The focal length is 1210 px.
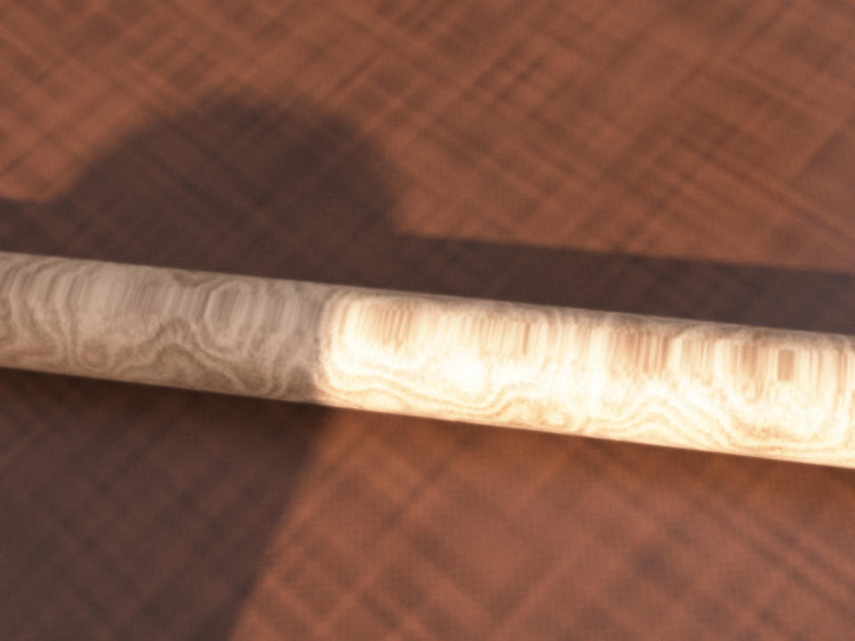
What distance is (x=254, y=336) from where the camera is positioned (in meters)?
0.24

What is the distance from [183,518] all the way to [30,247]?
84mm

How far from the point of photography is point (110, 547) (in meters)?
0.25

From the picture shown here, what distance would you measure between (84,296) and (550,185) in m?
0.11

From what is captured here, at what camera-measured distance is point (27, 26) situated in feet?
1.07

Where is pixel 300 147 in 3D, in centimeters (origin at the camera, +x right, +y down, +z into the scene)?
(-3.1, -4.2, 29.5)

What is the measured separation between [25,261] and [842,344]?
0.17 metres

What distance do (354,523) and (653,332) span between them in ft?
0.23

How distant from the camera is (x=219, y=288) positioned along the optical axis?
24.7cm

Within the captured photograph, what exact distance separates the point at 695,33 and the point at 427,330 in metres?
0.12

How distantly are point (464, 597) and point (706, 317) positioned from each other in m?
0.08

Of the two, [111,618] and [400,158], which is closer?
[111,618]

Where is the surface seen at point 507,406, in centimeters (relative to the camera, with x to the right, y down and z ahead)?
(1.5, 1.7, 23.3)

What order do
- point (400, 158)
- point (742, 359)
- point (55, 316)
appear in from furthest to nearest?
point (400, 158) → point (55, 316) → point (742, 359)

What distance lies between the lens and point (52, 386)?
27.0 cm

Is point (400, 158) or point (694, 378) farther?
point (400, 158)

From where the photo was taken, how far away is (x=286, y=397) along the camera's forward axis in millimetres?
248

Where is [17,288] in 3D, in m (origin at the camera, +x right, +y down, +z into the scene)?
(-0.086, -0.007, 0.253)

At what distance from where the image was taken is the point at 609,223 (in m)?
0.27

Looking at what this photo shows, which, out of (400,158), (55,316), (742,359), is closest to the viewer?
(742,359)

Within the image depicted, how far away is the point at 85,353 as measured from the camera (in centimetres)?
25.0

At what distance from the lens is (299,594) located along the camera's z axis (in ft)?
0.78
